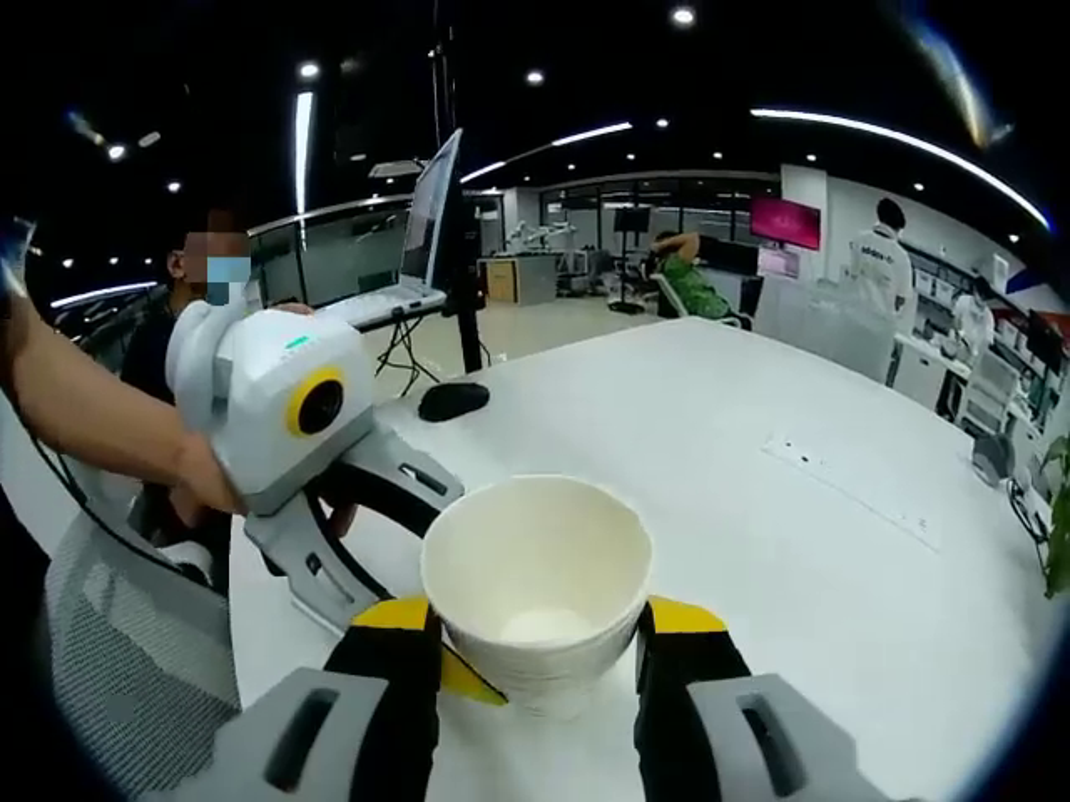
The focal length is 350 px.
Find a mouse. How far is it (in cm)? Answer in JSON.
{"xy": [452, 400], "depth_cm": 48.1}
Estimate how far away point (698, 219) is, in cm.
410.5
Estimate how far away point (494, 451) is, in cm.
39.6
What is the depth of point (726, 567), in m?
0.239
